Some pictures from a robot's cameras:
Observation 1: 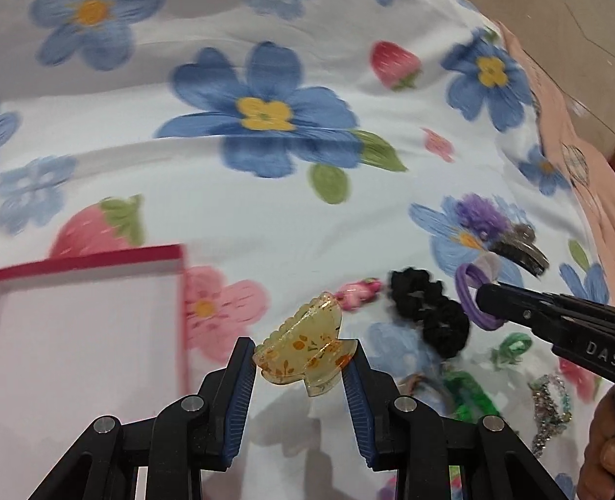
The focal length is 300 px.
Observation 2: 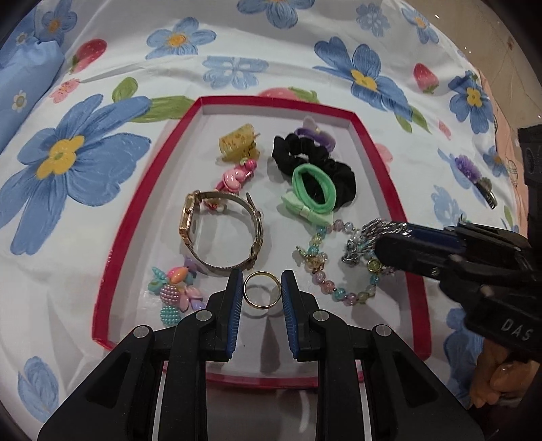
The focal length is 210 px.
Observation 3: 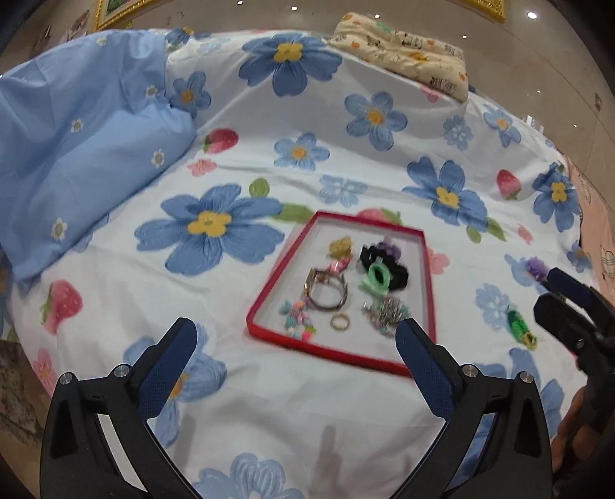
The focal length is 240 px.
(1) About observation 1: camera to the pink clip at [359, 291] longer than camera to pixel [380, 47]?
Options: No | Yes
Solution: No
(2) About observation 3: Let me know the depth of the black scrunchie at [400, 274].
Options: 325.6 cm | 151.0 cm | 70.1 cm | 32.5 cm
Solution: 32.5 cm
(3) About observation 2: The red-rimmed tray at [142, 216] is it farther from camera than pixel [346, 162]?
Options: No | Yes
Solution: No
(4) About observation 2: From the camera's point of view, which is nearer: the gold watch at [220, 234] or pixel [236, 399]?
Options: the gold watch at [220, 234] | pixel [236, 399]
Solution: pixel [236, 399]
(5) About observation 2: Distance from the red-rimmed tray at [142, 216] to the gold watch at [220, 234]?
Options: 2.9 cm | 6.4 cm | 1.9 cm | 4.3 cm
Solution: 6.4 cm
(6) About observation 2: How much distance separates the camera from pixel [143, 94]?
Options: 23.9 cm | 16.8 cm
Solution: 23.9 cm
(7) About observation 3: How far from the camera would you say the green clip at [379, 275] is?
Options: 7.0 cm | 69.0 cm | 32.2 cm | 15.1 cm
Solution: 32.2 cm
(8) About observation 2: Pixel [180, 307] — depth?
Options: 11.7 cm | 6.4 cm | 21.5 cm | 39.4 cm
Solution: 11.7 cm
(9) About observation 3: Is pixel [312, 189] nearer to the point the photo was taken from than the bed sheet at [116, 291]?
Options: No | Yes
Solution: No
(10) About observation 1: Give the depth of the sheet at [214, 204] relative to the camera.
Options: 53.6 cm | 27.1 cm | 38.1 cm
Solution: 27.1 cm
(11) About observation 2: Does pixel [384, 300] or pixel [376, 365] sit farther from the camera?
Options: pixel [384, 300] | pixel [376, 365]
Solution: pixel [384, 300]
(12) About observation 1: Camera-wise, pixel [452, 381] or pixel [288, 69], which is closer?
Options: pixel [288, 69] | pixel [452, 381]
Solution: pixel [452, 381]
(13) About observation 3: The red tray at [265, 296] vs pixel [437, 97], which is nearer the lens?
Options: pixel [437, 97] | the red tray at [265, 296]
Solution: the red tray at [265, 296]
